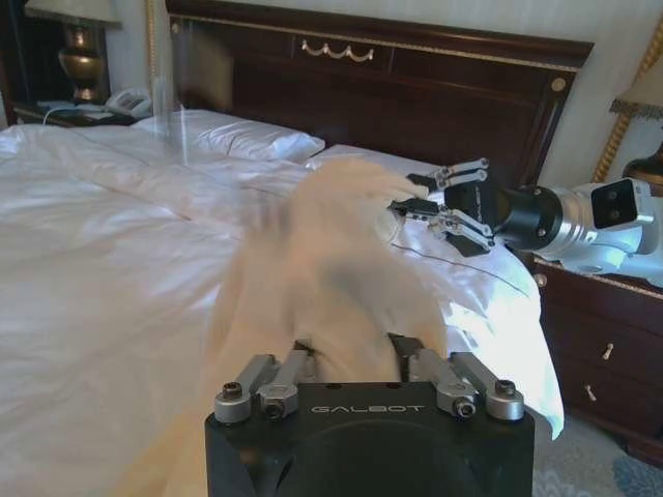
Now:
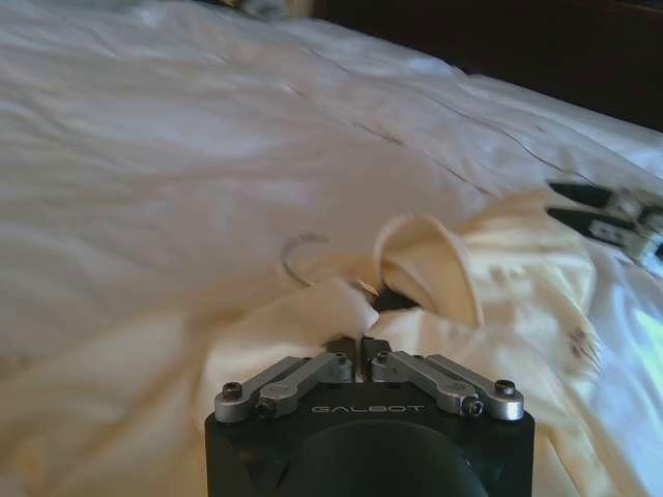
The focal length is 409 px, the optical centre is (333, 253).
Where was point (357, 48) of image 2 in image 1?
[225, 137]
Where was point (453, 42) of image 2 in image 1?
[309, 116]
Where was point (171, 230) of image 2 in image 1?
[99, 419]
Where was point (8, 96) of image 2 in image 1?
out of view
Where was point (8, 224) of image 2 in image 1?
out of view
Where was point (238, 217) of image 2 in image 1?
[151, 385]
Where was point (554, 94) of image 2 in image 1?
[399, 151]
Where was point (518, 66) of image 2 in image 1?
[365, 131]
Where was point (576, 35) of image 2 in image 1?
[402, 105]
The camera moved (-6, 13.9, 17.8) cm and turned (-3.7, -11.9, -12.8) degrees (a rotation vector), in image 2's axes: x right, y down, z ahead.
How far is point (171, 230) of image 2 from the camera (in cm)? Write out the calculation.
Match in image 1: (99, 419)
Lens distortion: small
With the camera's turn undone = (99, 419) rotated by (3.7, 11.9, 12.8) degrees = (180, 335)
Disparity in y = 335 - 230 = 105 px
Pixels from centre = 335 - 253 = 82 px
Depth = (focal length × move down - pixels from centre × move ahead) / disparity = (409 × 13.9 - 82 × 17.8) / 105 = (5685.1 - 1459.6) / 105 = 4225.5 / 105 = 40.2 cm
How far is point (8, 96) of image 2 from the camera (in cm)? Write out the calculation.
Match in image 1: out of view, so can't triangulate
Depth ≈ 54.1 cm
